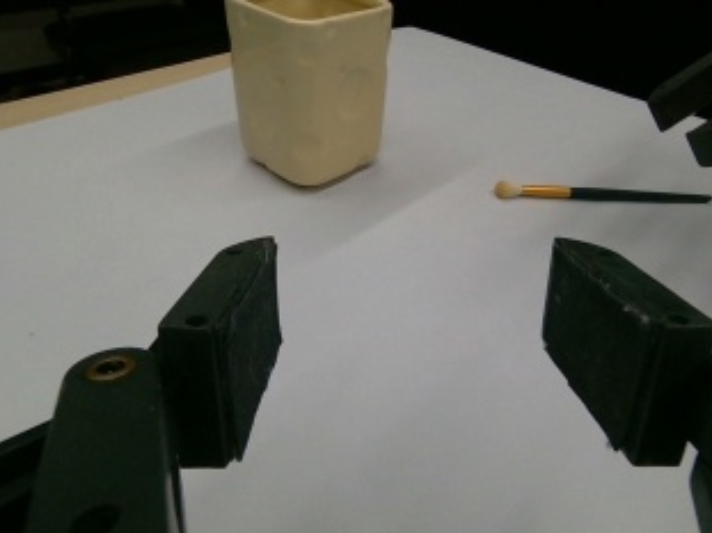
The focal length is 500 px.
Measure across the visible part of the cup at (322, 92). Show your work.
Physical size ≈ 9.6 cm
Opposite edges: (236, 92), (383, 92)
Apparent size = 383 − 236 = 147 px
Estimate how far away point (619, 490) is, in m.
0.20
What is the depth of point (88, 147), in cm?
36.7
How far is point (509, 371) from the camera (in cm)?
23.6
